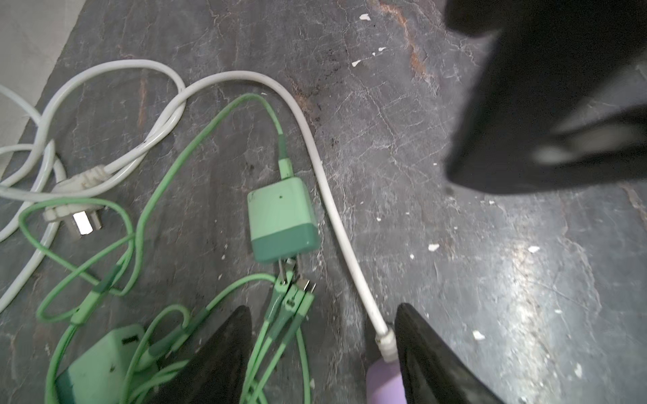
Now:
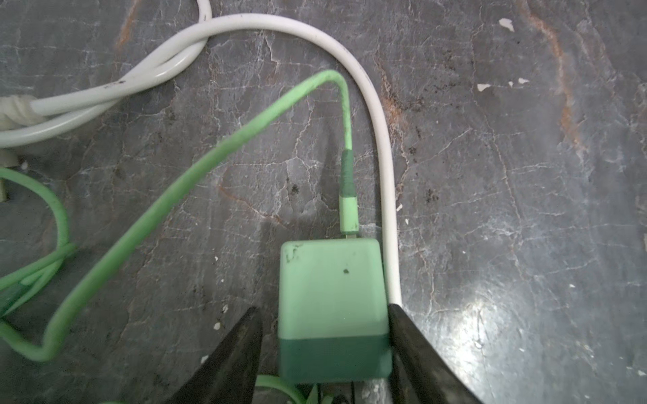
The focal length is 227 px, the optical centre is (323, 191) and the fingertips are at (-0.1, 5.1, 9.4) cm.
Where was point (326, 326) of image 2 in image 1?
[274, 226]
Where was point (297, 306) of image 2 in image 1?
[257, 221]
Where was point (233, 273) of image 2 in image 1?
[226, 225]
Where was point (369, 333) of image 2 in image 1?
[297, 223]
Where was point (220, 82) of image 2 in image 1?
[198, 123]
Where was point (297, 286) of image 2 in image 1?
[255, 211]
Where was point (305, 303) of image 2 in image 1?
[261, 218]
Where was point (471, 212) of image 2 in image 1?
[361, 142]
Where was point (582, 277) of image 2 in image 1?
[441, 156]
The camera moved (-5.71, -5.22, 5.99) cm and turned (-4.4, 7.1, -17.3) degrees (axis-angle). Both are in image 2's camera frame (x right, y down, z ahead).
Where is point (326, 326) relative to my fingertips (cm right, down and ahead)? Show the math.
Match in image 1: (274, 226)
Lens distortion: small
With the camera's turn undone = (274, 226) rotated by (4.4, -7.1, 17.3) degrees = (238, 189)
Parallax in y = 189 - 326 = -137 px
Pixels from centre = 189 - 191 = -2 px
Depth = (focal length * move down - pixels from centre * move ahead) / parallax = (227 * (-5.22) - (-2) * 5.99) / (-137) = (-1184.94 - (-11.98)) / (-137) = -1172.96 / (-137) = 8.6 cm
Right of the camera ≈ 0.1 cm
Down from the camera ≈ 4.8 cm
Offset = (right, down, depth) - fingertips = (0.1, 4.8, 8.6) - (-0.1, 5.1, 9.4) = (0.2, -0.3, -0.8) cm
If I closed now, would that point be between the fingertips? yes
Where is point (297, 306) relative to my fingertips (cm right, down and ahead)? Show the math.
Match in image 1: (257, 221)
Lens distortion: small
With the camera's turn undone = (257, 221) rotated by (4.4, -7.1, 17.3) degrees = (222, 178)
Parallax in y = 178 - 306 = -128 px
Pixels from centre = 178 - 191 = -13 px
Depth = (focal length * move down - pixels from centre * move ahead) / parallax = (227 * (-5.22) - (-13) * 5.99) / (-128) = (-1184.94 - (-77.87)) / (-128) = -1107.07 / (-128) = 8.6 cm
Right of the camera ≈ -1.0 cm
Down from the camera ≈ 4.1 cm
Offset = (right, down, depth) - fingertips = (-1.0, 4.1, 8.6) - (-0.1, 5.1, 9.4) = (-0.9, -1.0, -0.8) cm
If I closed now, would that point be between the fingertips? maybe
